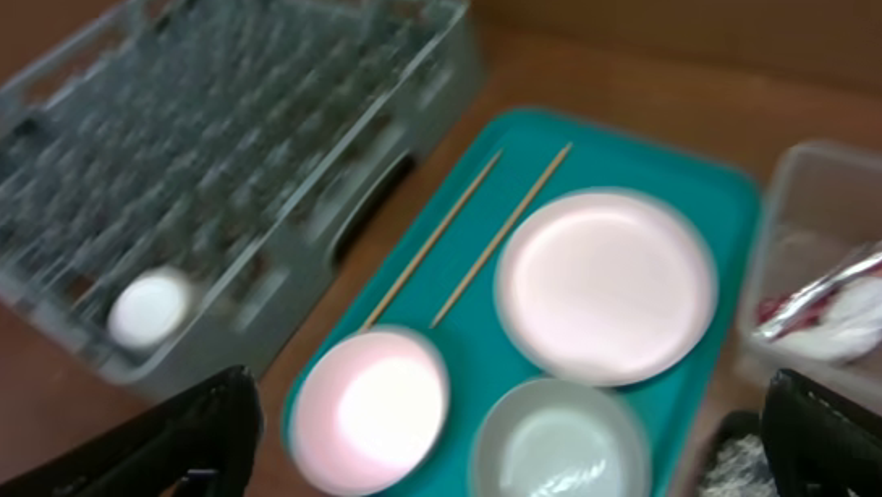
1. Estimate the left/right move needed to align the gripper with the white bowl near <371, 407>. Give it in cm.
11.2 left
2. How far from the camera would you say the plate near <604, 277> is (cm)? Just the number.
47.8
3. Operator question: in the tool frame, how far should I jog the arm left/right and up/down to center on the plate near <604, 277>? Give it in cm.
8.5 right and 18.9 down
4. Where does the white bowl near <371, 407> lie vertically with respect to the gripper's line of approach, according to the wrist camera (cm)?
25.4 down
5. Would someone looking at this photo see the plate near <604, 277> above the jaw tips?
yes
